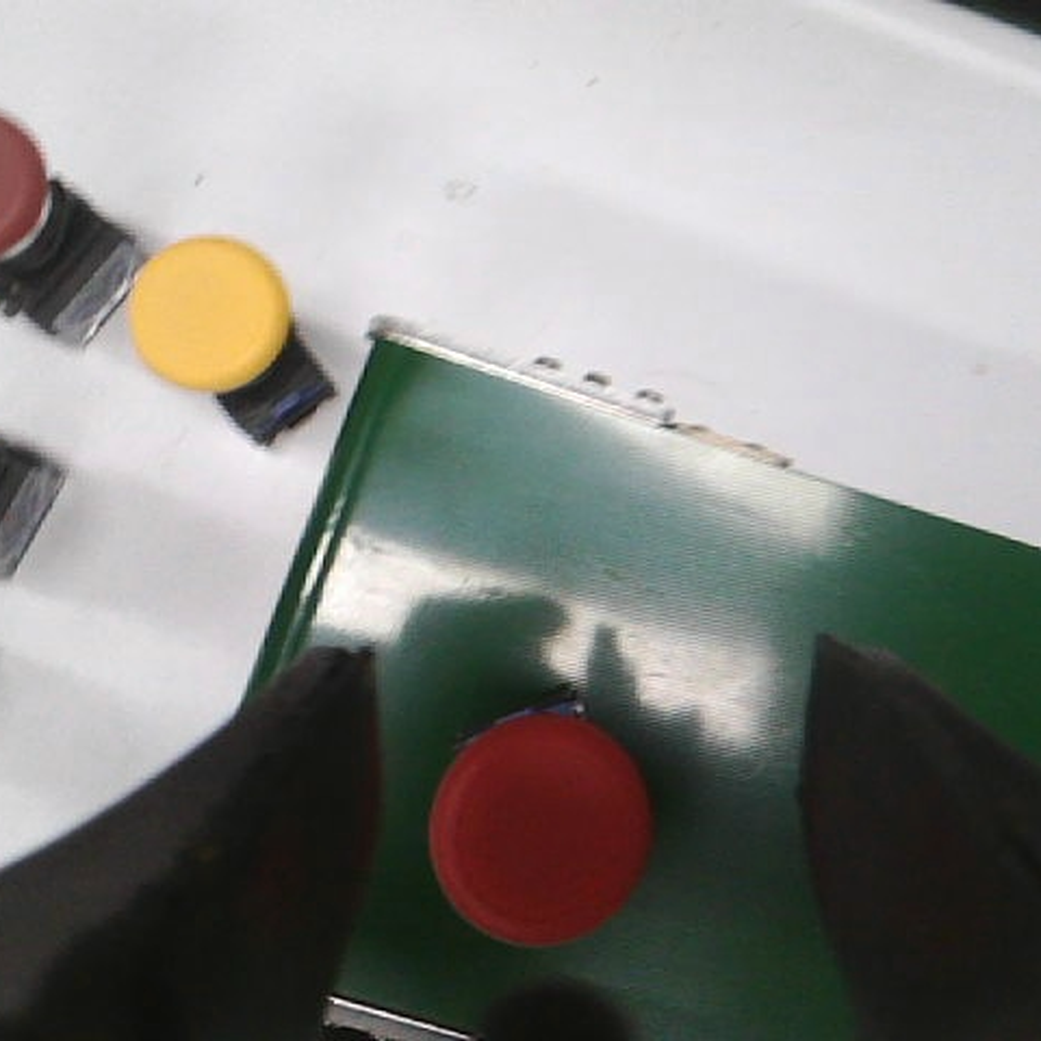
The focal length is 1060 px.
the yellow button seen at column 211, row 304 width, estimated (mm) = 37
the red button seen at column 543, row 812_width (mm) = 42
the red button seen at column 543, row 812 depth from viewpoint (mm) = 204
